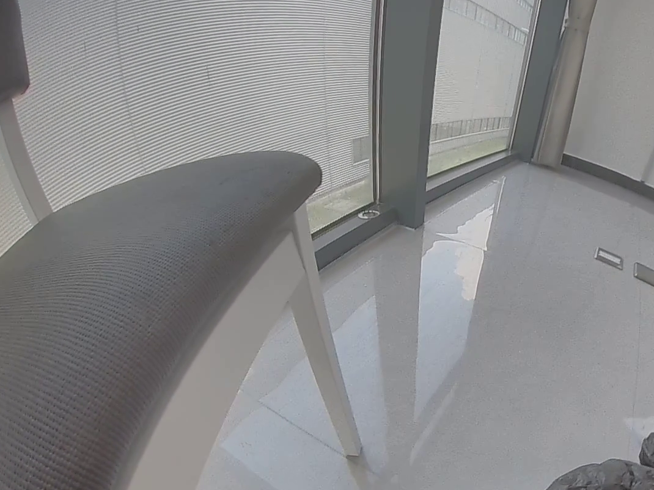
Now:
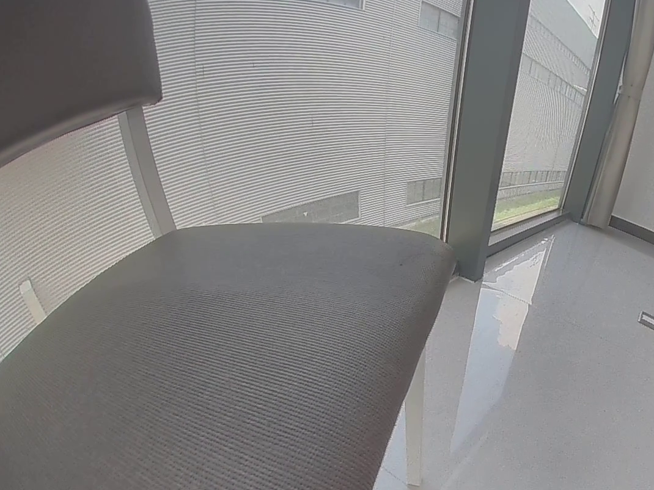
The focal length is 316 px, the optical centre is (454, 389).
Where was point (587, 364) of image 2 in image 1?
[541, 305]
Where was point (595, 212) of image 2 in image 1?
[545, 150]
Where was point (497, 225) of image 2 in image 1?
[436, 169]
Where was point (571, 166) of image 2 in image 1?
[516, 105]
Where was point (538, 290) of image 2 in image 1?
[484, 233]
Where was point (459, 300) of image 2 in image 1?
[399, 249]
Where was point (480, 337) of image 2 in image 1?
[421, 286]
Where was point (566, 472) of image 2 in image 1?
[522, 423]
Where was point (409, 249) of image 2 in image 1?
[248, 169]
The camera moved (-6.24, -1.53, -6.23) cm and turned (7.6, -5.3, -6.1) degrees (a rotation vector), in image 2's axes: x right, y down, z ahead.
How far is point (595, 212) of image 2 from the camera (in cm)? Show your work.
Match in image 1: (545, 150)
Lens distortion: too large to triangulate
Depth by eye ≈ 197.9 cm
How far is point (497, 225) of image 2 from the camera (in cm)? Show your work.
Match in image 1: (436, 169)
Lens distortion: too large to triangulate
Depth by eye ≈ 142.7 cm
